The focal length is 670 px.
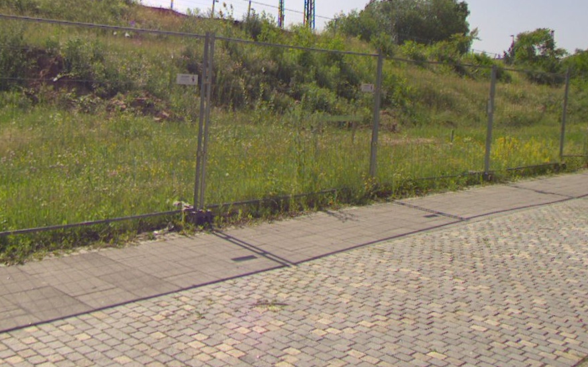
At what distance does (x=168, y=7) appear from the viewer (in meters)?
33.3

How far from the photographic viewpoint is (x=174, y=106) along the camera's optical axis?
54.2 ft

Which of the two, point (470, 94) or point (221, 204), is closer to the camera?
point (221, 204)

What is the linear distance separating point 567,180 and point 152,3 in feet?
80.0

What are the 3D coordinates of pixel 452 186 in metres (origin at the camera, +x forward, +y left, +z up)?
(11.24, -2.39, -0.02)

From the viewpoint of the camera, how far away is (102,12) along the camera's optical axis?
1103 inches

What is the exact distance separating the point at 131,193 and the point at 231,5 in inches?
739

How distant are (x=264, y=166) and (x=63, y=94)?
7.75 m

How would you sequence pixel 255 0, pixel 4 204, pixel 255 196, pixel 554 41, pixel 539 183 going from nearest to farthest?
pixel 4 204, pixel 255 196, pixel 539 183, pixel 255 0, pixel 554 41

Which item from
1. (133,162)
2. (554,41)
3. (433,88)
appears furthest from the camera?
(554,41)

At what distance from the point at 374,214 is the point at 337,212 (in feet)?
1.43

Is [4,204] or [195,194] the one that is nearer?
[4,204]

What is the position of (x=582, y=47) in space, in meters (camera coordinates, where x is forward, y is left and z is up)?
(84.93, -32.68, 15.55)

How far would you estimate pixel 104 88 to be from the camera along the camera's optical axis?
58.5 ft

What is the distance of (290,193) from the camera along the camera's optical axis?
8202mm

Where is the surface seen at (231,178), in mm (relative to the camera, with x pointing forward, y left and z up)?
(8048, 761, 55)

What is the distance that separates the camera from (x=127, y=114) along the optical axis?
46.3ft

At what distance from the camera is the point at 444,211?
9077 mm

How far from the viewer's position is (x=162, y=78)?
63.1ft

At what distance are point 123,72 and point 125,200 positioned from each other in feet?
40.7

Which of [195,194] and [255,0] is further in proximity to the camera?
[255,0]

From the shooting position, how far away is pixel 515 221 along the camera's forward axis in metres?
8.67

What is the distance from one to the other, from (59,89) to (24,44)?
218 cm
